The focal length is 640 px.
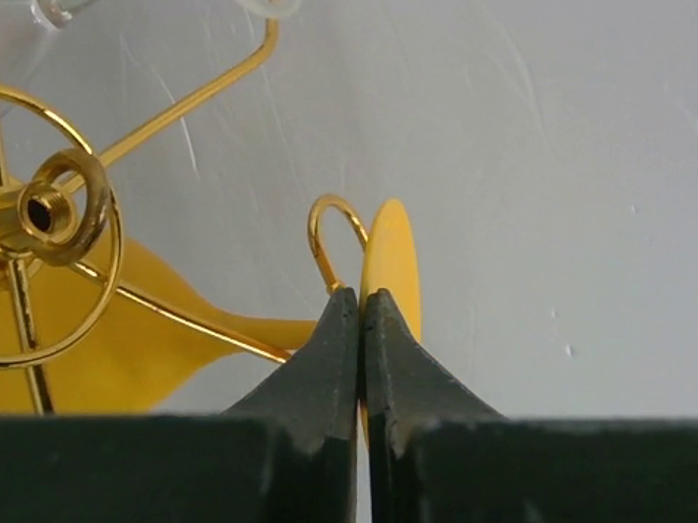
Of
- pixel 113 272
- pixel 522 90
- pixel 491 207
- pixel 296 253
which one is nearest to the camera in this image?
pixel 113 272

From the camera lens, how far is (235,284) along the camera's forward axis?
41.9 cm

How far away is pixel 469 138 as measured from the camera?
0.32 metres

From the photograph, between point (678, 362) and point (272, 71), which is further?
point (272, 71)

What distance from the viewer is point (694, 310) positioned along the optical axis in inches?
11.78

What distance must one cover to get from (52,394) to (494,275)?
0.742 feet

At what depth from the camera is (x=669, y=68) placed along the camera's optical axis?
27.2 cm

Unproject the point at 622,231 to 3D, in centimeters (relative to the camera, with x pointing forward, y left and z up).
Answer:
(30.3, -13.3, 1.5)

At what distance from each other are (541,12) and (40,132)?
323 mm

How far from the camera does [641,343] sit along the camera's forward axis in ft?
1.03

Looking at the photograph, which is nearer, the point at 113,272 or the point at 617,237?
the point at 113,272

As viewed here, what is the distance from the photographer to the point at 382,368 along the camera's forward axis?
0.312 feet

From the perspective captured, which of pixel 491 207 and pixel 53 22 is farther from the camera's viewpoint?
pixel 53 22

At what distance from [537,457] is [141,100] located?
41.5cm

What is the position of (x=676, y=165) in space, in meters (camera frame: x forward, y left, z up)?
(0.283, -0.150, 0.044)

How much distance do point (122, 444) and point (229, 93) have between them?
363mm

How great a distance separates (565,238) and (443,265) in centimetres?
6.8

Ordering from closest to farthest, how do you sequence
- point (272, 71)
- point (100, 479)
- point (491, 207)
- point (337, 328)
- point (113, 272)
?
1. point (100, 479)
2. point (337, 328)
3. point (113, 272)
4. point (491, 207)
5. point (272, 71)

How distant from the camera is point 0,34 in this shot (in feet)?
1.32

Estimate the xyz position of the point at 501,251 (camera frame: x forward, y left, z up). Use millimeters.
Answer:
(333, -81, 5)

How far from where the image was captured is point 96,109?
1.393 feet

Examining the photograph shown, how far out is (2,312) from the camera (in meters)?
0.18
